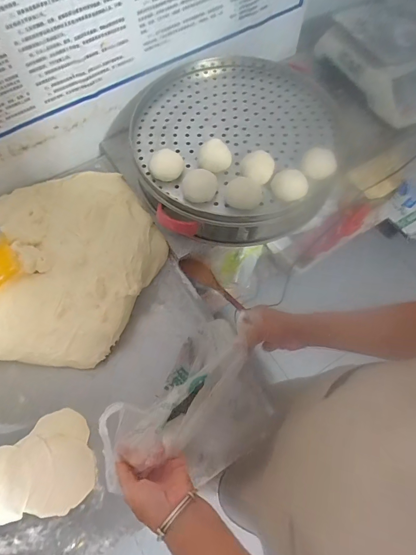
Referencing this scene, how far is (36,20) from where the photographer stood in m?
0.579

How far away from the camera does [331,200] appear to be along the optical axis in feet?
3.698

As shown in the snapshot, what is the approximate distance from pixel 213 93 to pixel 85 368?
0.705m

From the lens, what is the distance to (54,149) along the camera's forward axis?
79.4 centimetres

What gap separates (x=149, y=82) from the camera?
0.791 meters

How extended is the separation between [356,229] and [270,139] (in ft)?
2.600

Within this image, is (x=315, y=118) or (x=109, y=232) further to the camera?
(x=315, y=118)

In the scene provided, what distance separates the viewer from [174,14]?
708 millimetres

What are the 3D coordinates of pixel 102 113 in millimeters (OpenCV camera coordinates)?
(-254, -395, 783)

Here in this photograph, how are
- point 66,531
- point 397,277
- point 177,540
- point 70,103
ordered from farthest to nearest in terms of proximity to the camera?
point 397,277
point 70,103
point 66,531
point 177,540

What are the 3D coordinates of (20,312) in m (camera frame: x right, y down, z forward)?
(-0.357, 0.068, 0.611)

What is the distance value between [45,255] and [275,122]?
597 millimetres

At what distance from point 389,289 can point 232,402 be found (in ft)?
5.456

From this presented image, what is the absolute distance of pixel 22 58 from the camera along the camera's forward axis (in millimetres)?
614

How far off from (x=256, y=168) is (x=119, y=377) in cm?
51.5

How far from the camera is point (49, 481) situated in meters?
0.572

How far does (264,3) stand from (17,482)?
1225mm

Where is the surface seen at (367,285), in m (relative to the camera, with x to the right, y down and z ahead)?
(0.940, 0.047, 1.942)

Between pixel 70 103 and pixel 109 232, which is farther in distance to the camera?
pixel 70 103

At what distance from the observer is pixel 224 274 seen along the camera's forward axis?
1030 millimetres

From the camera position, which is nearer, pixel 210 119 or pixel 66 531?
pixel 66 531

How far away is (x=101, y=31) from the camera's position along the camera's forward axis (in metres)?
0.647

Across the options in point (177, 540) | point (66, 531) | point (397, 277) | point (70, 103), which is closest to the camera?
point (177, 540)
